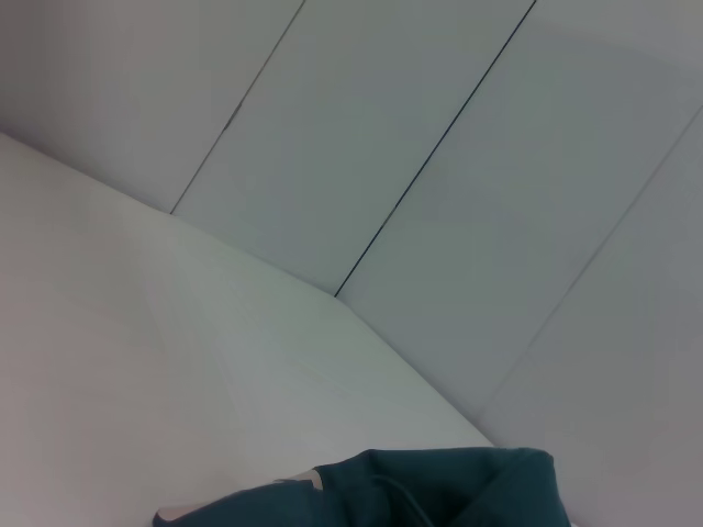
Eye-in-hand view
Q: Guess how far the point at (102, 445) is from the lens. Tell me briefly.
A: From the viewpoint of this photo, the point at (102, 445) is 36 cm away.
Q: Please estimate how far the point at (232, 422) lies from the point at (609, 332). Tell me briefly.
A: As the crow flies, the point at (232, 422) to the point at (609, 332) is 63 cm.
Q: How far does the camera sit from the point at (681, 348)? Tell me briefly.
A: From where the picture was taken, the point at (681, 348) is about 85 cm away.
Q: Report the depth value at the point at (248, 374). Tell me briefly.
A: The estimated depth of the point at (248, 374) from the camera is 59 cm.
Q: The point at (232, 422) closer than 100 cm to the lens?
A: yes
